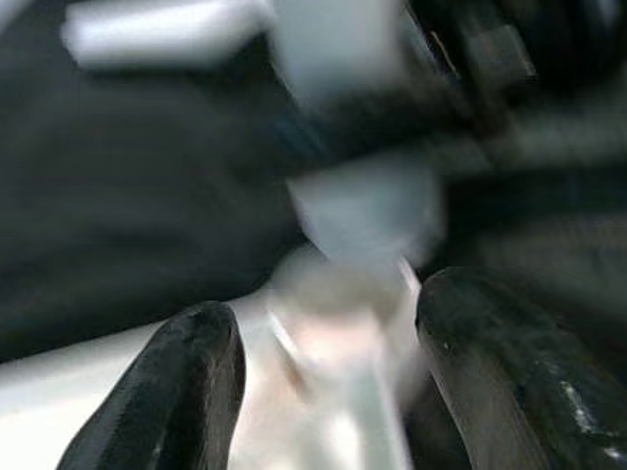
camera-nearest of the spot at pixel [458, 77] and the spot at pixel [120, 460]:
spot at pixel [120, 460]
the spot at pixel [479, 372] / the spot at pixel [218, 420] distance (inches):
1.4
the spot at pixel [527, 413] camera depth (inches):
2.5
line length the spot at pixel [458, 77] to the spot at pixel [120, 460] (inches):
4.2
the spot at pixel [503, 372] z distance from camera (inches):
2.7
depth to the spot at pixel [398, 101] (inches):
5.1
